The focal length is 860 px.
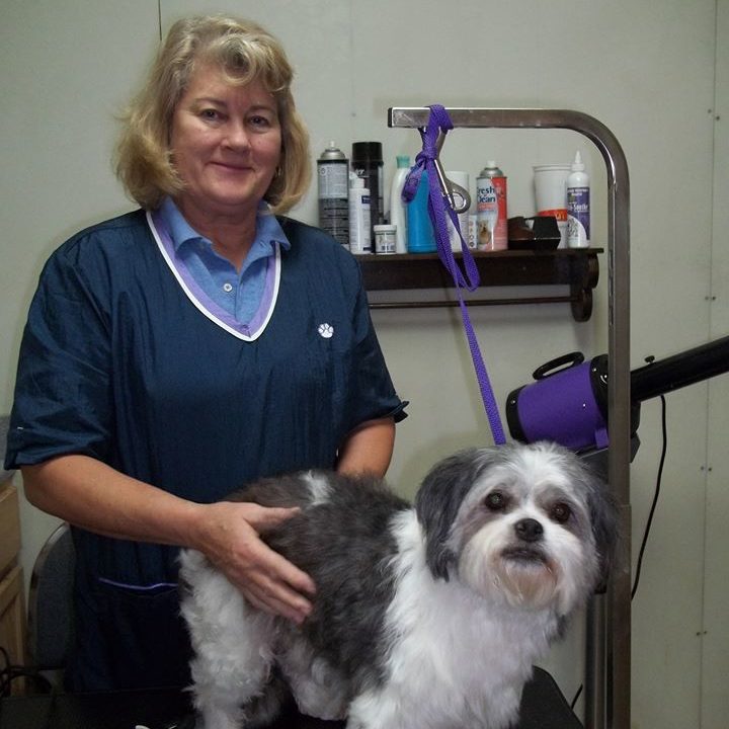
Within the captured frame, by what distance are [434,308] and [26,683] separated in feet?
4.78

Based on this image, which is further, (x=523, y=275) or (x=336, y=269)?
(x=523, y=275)

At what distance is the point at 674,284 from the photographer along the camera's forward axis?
2.56m

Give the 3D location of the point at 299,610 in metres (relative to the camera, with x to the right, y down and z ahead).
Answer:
(-0.09, 0.34, 1.18)

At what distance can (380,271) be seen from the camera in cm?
235

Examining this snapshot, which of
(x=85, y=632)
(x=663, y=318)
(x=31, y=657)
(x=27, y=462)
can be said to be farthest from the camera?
(x=663, y=318)

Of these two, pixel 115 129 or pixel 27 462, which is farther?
pixel 115 129

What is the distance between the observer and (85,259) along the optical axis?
1.36 metres

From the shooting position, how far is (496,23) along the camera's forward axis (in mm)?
2395

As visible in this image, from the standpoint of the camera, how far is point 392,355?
2475 mm

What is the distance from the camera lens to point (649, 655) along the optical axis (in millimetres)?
2719

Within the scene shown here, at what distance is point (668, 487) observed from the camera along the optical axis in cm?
264

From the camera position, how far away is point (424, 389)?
2498mm

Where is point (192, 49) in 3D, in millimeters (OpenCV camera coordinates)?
(-273, -503, 1378)

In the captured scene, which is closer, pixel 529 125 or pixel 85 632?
pixel 529 125

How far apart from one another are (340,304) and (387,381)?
0.62ft

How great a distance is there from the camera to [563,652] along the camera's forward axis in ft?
8.80

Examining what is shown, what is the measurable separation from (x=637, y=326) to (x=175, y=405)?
1.65 m

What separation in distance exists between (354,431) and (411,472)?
0.94 metres

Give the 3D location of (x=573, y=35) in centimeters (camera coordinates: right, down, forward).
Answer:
(59, -92, 243)

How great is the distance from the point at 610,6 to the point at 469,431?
49.9 inches

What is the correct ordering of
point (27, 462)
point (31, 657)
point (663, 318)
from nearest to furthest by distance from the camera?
point (27, 462) < point (31, 657) < point (663, 318)

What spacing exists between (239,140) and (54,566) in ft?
3.91
